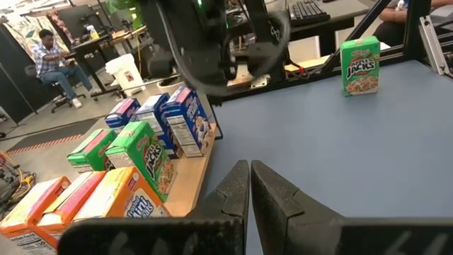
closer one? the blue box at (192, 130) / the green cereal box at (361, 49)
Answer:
blue box
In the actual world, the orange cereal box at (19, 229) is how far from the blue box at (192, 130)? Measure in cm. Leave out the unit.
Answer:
26.1
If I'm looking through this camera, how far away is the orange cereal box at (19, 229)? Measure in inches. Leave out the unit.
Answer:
9.8
